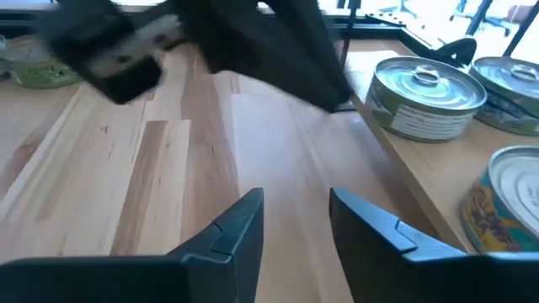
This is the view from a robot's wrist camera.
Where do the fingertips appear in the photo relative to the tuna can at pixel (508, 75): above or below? In the photo, the fingertips are below the tuna can at pixel (508, 75).
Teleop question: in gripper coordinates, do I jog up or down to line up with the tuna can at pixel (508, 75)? Shift up.
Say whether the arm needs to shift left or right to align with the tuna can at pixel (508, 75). The tuna can at pixel (508, 75)? right.
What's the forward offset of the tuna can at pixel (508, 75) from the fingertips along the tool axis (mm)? It's 152 mm.
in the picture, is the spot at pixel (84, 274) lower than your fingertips Yes.
